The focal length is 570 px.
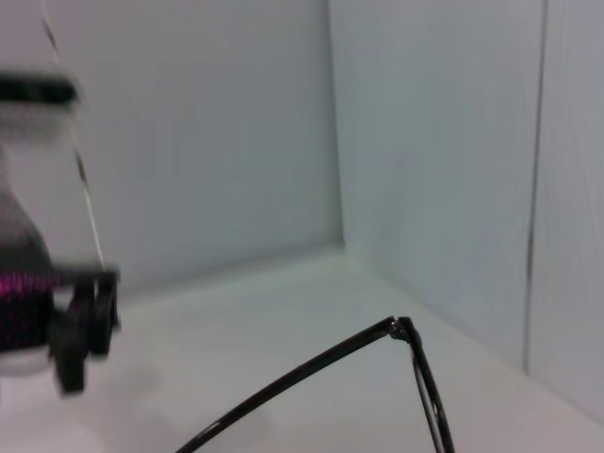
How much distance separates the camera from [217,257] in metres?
0.91

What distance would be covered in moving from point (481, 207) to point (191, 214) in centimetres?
44.2

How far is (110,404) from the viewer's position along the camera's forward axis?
0.61 meters

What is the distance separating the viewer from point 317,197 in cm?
94.3

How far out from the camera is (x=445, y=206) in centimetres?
68.3

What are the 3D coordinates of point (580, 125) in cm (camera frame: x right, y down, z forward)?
(23.3, -8.8, 49.5)

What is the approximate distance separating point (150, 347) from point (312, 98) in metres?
0.44

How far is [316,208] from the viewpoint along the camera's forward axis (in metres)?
0.95

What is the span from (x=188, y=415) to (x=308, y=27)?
567mm

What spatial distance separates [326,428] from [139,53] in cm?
53.8

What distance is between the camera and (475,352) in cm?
68.2

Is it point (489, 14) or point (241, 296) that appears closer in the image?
point (489, 14)

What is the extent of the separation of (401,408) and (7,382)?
443 millimetres

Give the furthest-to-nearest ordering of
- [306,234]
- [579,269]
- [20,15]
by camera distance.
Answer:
[306,234] > [20,15] > [579,269]

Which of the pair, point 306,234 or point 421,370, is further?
point 306,234

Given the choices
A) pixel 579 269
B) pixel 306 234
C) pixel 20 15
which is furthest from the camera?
pixel 306 234

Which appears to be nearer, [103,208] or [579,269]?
[579,269]

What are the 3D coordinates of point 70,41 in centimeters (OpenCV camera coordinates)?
(-30.5, -23.8, 73.9)

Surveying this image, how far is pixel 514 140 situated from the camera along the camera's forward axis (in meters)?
0.56

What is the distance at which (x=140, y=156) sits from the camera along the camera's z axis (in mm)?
817

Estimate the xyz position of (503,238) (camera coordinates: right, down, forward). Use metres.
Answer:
(0.207, 0.011, 0.609)

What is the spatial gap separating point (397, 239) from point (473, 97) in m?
0.25

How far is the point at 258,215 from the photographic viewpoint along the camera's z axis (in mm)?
914
